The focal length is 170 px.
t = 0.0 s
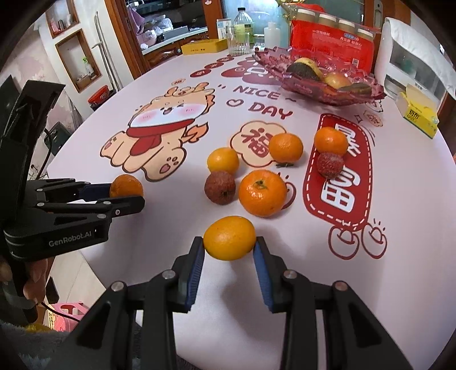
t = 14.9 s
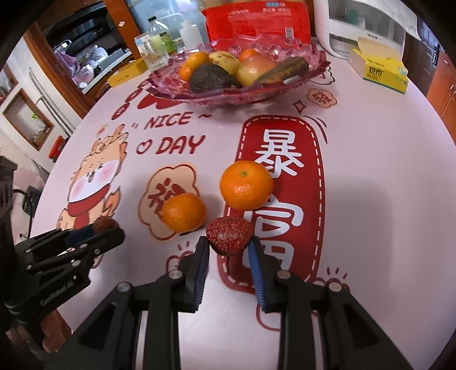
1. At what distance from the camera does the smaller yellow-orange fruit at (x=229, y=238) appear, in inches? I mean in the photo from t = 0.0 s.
4.0 inches.
